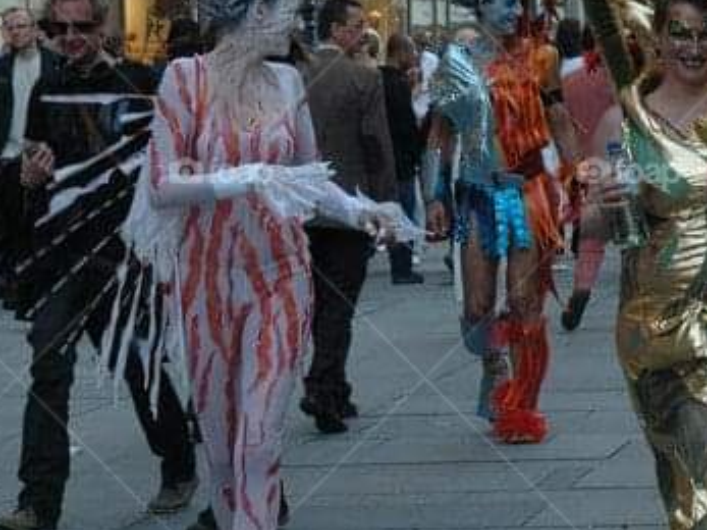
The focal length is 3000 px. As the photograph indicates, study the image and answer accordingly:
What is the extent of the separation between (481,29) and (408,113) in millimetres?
7513

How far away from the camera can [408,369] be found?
49.1 ft

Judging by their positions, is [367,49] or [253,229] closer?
[253,229]

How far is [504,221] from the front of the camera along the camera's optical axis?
41.1ft

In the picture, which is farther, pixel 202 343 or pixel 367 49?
pixel 367 49

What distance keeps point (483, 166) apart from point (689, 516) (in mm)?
5271

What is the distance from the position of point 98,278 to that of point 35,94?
80 centimetres

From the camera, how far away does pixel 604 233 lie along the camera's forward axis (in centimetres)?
743

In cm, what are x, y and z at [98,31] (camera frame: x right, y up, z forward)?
(-83, 76, 978)

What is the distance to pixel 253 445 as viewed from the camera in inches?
297

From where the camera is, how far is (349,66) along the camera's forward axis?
12.9 meters

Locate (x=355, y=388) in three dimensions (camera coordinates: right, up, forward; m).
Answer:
(0.01, -0.58, 14.18)

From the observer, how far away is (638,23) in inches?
302

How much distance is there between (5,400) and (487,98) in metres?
2.91

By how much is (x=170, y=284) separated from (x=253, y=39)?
66cm

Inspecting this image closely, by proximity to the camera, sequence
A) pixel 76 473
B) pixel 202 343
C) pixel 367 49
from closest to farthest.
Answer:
pixel 202 343 < pixel 76 473 < pixel 367 49

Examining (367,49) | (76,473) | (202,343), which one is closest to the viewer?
(202,343)

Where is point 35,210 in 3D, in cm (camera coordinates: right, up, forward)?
(-104, 18, 979)

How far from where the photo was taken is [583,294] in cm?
1700

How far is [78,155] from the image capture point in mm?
9702

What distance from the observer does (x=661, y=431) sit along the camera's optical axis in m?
7.51

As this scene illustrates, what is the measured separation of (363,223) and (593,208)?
0.62m
